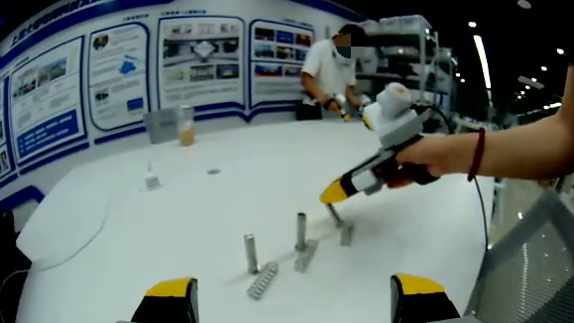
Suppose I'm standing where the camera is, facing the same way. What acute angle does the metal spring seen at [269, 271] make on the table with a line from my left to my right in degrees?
72 degrees.
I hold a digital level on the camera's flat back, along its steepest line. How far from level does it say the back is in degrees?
71 degrees.
